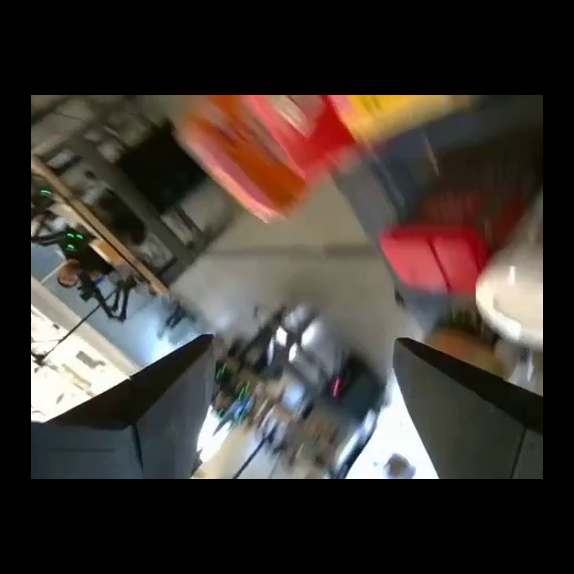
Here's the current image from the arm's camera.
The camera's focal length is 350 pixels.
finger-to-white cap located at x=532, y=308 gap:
10.5 cm
